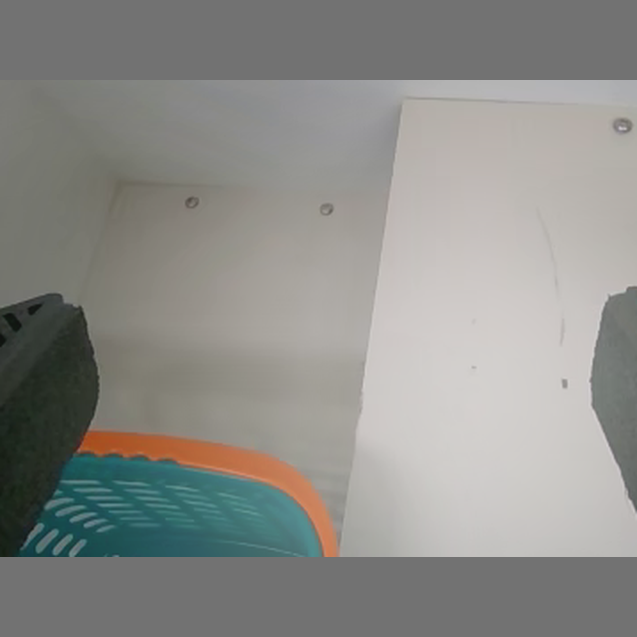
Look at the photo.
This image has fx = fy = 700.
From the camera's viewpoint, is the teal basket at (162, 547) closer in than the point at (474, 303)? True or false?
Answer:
False
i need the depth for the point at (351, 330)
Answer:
About 25.9 inches
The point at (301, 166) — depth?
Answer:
About 26.4 inches
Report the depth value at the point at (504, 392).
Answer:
About 17.7 inches
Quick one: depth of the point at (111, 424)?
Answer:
About 26.2 inches
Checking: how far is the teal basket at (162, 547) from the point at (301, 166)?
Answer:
About 14.0 inches
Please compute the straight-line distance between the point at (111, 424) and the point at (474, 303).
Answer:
About 14.4 inches
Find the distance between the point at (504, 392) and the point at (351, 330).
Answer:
About 9.0 inches
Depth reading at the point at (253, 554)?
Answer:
About 22.8 inches
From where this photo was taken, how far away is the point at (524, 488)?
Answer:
About 16.7 inches
